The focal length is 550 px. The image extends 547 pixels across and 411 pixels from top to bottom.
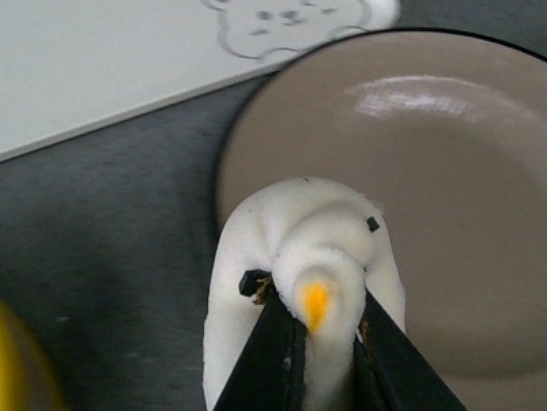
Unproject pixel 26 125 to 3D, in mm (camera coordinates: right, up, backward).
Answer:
(-152, 49, -328)

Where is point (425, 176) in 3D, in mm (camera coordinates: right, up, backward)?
(82, 16, -295)

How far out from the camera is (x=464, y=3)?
398 mm

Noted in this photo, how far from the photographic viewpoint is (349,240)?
0.287 feet

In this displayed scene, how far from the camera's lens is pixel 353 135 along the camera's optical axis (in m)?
0.30

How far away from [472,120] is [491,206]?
0.178ft

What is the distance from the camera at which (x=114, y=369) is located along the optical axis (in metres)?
0.25

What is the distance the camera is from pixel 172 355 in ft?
0.84

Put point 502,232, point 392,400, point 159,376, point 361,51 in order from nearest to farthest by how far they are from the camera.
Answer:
point 392,400 → point 159,376 → point 502,232 → point 361,51

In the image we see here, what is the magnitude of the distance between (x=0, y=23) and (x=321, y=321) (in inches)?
15.90

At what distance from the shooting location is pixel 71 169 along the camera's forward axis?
31.1cm

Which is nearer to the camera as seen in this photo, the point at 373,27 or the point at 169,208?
the point at 169,208

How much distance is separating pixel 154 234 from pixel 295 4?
21.5cm

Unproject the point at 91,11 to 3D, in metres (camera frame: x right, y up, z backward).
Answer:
(-0.136, 0.145, -0.397)

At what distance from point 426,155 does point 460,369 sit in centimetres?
11.6

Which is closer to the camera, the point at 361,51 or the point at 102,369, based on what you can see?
the point at 102,369

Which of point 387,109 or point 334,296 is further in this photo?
point 387,109

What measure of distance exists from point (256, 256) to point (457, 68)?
10.06 inches

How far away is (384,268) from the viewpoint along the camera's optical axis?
0.312ft

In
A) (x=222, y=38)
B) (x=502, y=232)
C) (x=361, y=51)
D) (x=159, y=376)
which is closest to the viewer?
(x=159, y=376)

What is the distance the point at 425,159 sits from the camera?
0.30 metres

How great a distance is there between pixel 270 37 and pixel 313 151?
129 millimetres

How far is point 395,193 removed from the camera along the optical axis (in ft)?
0.95
